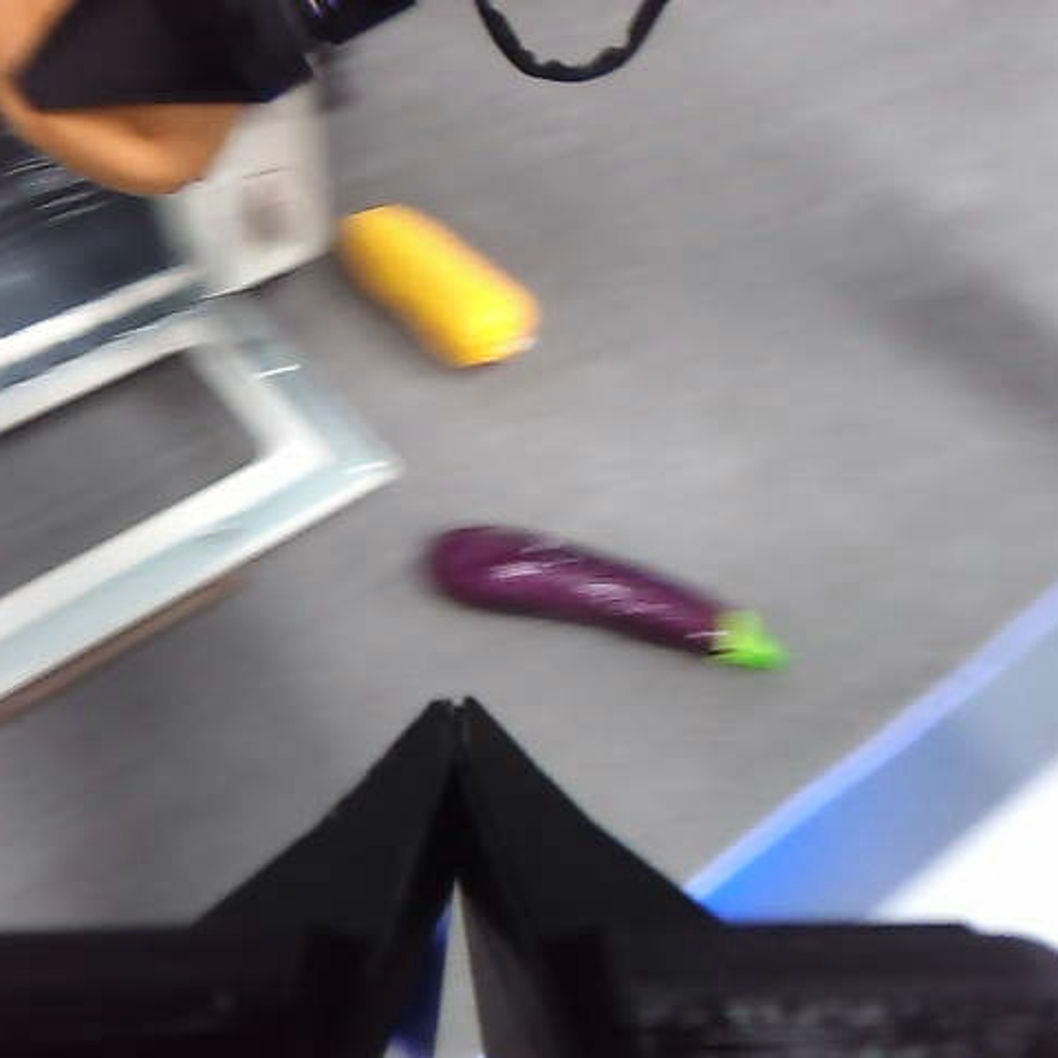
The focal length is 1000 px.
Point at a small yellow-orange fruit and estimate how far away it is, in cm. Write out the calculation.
Location: (437, 283)
Opposite edges: (403, 326), (467, 244)
Size in the image = √((467 − 403)² + (326 − 244)²) = 104 px
Actual size ≈ 6.0 cm
Distance = focal length × actual size / size in the image = 1000 × 6.0 / 104 = 57.7 cm
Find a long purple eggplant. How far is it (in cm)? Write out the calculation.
Location: (591, 596)
Opposite edges: (600, 629), (615, 558)
Size in the image = √((615 − 600)² + (629 − 558)²) = 73 px
Actual size ≈ 3.5 cm
Distance = focal length × actual size / size in the image = 1000 × 3.5 / 73 = 47.9 cm
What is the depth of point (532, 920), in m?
0.078
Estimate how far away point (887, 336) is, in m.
0.600
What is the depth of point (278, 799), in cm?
44.2
